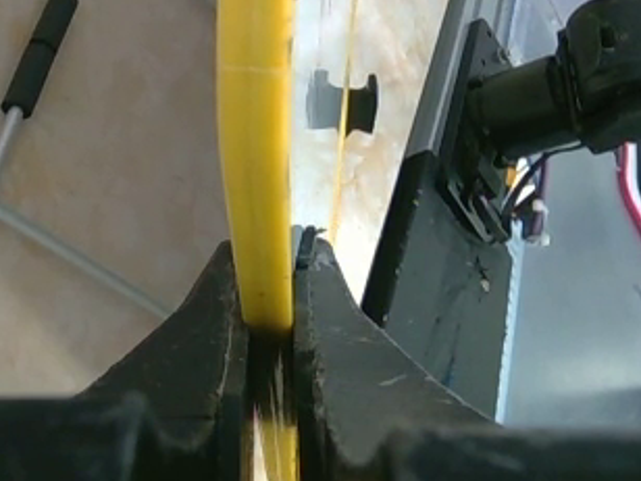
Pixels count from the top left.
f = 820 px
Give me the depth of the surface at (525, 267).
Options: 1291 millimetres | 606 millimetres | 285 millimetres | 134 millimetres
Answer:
606 millimetres
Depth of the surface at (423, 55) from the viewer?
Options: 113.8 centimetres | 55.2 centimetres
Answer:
55.2 centimetres
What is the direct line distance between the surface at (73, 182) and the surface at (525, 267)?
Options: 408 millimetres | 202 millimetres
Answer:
408 millimetres
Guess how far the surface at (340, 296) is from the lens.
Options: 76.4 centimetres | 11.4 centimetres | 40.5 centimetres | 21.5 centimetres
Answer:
11.4 centimetres
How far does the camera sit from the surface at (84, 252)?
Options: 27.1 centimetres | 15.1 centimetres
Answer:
27.1 centimetres
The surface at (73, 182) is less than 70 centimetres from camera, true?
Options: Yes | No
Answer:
Yes
